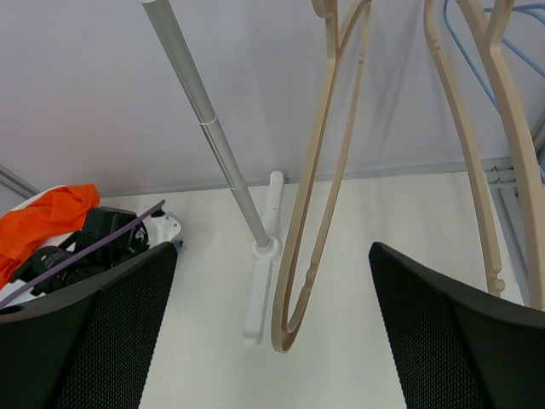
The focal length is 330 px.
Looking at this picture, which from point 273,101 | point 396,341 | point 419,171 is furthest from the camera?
point 419,171

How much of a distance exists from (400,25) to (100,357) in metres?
0.519

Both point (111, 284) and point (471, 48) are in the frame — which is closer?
point (111, 284)

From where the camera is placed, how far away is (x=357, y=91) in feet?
1.784

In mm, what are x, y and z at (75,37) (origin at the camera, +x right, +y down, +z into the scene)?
(-303, -256, 496)

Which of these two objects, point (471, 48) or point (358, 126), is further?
point (358, 126)

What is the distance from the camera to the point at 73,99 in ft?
1.991

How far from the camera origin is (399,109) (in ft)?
1.918

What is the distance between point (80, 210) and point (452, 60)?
73.3 centimetres

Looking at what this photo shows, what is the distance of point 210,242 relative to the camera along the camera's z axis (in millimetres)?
735

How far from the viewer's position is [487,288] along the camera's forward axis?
54.9cm

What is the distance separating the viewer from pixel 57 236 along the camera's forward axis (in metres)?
0.659

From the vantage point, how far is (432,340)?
93 millimetres

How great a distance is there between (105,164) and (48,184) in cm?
22.2

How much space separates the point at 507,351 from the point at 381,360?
53.8 centimetres

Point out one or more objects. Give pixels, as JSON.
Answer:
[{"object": "blue wire hanger", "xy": [525, 59]}]

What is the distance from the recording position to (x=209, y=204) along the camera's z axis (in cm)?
79.2

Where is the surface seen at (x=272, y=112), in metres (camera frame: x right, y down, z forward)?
(-0.008, -0.171, 0.608)
